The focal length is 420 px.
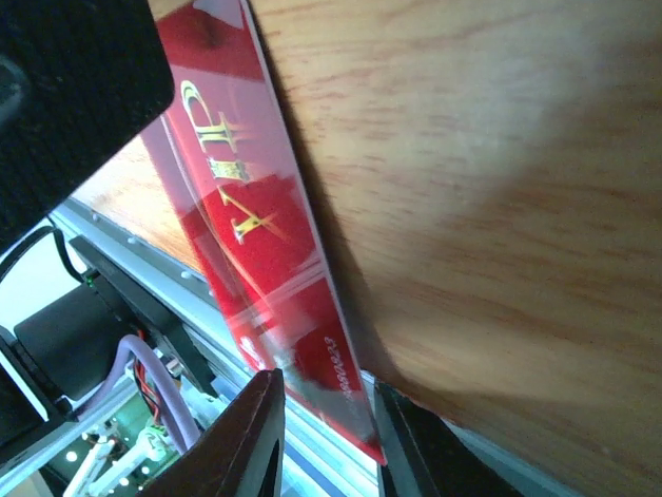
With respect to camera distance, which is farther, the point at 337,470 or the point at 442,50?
the point at 337,470

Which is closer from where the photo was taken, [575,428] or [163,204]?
[575,428]

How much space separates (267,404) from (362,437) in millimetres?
25

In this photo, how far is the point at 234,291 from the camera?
0.10 metres

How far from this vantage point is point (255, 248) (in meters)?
0.08

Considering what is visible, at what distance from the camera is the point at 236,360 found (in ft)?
0.55

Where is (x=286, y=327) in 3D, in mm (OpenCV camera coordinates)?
(-10, 17, 89)

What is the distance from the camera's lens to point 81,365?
9.96 inches

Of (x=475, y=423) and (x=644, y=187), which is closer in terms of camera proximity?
(x=644, y=187)

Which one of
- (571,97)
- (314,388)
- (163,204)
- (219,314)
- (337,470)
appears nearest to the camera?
(571,97)

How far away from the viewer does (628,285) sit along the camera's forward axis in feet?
0.11

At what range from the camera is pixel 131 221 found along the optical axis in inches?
6.57

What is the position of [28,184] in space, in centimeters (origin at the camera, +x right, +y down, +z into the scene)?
(-3.3, -0.7, 4.4)

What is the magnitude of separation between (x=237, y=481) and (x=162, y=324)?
171 mm

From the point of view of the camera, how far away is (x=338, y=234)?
61 millimetres

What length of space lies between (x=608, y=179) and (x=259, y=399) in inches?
2.66

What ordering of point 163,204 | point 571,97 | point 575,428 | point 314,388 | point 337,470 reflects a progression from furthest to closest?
point 337,470 → point 163,204 → point 314,388 → point 575,428 → point 571,97

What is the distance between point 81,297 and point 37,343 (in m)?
0.04

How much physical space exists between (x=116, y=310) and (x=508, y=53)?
0.922ft

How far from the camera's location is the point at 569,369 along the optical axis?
0.146 feet

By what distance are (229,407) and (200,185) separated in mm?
43

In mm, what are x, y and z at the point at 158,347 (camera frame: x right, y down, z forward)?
(-116, 67, 277)

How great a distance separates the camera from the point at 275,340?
9.8 cm
